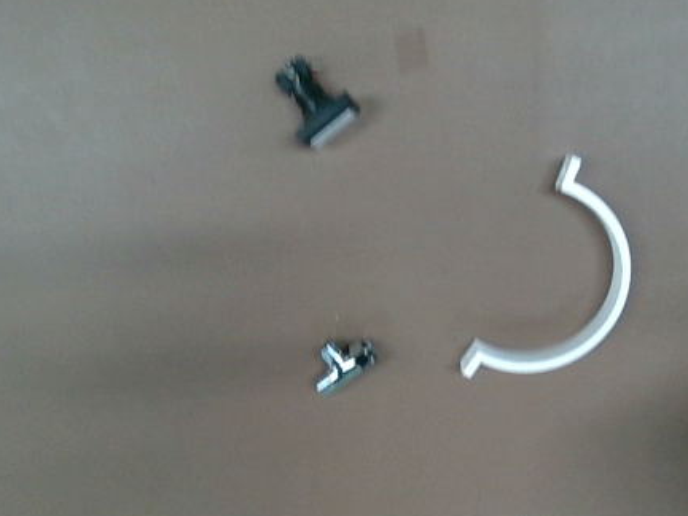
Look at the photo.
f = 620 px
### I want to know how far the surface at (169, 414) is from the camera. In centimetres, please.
Approx. 56.5 cm

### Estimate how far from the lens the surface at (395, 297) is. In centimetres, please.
Approx. 51.7 cm

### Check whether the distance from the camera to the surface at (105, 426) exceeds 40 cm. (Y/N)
Y

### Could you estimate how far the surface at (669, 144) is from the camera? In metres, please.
Approx. 0.468 m

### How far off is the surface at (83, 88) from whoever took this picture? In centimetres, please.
Approx. 51.4 cm

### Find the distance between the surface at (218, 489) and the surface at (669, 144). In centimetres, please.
Approx. 49.2 cm

